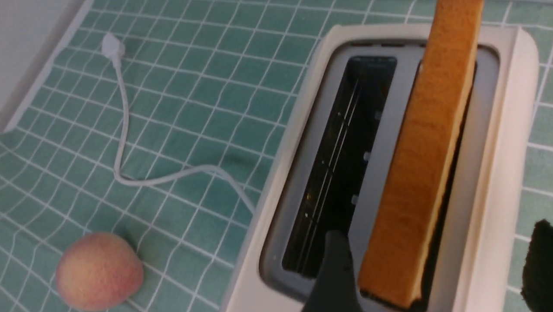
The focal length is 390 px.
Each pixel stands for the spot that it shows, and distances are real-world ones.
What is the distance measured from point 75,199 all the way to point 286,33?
1.213ft

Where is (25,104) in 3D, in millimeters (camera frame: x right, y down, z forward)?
(-462, -95, 741)

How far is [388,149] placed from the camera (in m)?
0.201

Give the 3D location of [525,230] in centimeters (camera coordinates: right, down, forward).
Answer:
(19.7, 5.9, 30.8)

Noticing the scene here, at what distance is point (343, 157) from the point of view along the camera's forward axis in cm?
22.9

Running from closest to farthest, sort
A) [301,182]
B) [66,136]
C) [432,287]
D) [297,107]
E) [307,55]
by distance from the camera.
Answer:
[432,287] → [301,182] → [297,107] → [307,55] → [66,136]

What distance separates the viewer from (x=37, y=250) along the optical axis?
550mm

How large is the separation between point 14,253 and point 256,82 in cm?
42.4

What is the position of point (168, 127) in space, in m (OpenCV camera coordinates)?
(-0.146, -0.038, 0.537)

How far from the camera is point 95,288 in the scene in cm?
39.2

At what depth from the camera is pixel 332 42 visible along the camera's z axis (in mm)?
242

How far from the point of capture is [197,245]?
433 mm

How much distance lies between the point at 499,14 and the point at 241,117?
0.983 ft

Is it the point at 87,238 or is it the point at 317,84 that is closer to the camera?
the point at 317,84

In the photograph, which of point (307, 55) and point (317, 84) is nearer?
point (317, 84)

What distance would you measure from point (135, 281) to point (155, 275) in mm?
22

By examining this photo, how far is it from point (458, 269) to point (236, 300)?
106mm

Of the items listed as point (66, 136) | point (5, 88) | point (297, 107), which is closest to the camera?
point (297, 107)

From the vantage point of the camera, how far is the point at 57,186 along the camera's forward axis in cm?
59.1

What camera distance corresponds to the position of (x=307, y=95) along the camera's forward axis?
0.235 meters

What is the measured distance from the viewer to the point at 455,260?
16.3 cm

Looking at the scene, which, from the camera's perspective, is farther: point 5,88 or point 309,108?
point 5,88

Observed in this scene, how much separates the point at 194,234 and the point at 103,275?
0.322 feet
